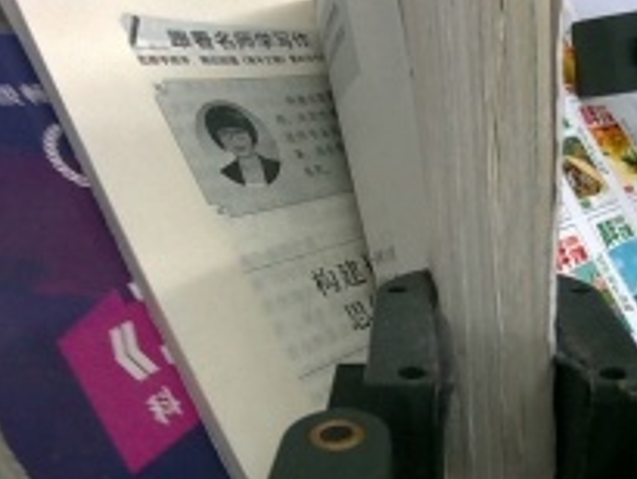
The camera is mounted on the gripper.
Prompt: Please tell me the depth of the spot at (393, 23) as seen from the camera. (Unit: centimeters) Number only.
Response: 10.9

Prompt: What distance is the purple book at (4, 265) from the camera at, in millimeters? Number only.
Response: 114

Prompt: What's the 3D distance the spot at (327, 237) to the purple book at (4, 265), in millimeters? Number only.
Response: 63

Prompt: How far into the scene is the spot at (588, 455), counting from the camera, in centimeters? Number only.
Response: 7.3

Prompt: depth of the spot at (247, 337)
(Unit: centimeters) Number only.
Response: 13.1

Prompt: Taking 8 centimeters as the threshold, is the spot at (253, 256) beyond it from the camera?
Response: yes

